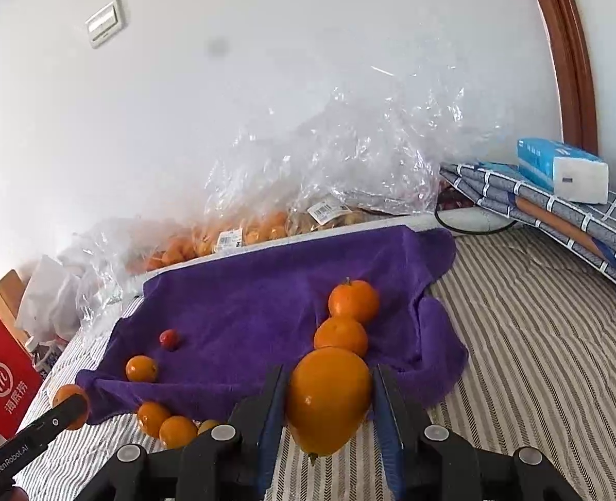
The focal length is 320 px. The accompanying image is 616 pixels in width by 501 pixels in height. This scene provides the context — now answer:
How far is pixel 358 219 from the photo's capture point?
16.72 inches

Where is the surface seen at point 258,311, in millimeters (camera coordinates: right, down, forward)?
(-52, 64, 329)

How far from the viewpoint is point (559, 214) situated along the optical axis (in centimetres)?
23.6

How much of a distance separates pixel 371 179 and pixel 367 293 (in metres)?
0.199

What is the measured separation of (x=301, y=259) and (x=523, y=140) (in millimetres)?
380

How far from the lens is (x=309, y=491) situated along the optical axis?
152mm

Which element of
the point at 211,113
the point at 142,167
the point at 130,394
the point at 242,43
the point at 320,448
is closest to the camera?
the point at 320,448

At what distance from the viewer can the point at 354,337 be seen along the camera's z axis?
0.219 m

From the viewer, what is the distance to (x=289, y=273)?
1.217 ft

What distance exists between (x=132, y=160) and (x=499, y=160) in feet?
2.184

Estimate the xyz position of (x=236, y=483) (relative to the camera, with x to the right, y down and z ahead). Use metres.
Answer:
(-0.017, 0.052, 0.056)

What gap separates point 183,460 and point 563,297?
30.7cm

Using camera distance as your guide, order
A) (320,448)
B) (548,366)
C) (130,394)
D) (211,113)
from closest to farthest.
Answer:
(320,448)
(548,366)
(130,394)
(211,113)

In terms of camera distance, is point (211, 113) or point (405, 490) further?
point (211, 113)

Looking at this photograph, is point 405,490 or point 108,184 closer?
point 405,490

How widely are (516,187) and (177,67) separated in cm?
54.4

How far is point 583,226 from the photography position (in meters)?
0.211

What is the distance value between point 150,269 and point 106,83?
0.392 metres

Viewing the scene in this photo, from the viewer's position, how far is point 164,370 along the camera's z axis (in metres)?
0.289

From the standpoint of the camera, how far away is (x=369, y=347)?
23.6cm

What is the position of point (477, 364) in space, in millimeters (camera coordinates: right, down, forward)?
(124, 81, 197)

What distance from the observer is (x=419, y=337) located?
211 mm

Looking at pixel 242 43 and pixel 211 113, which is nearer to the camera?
pixel 242 43
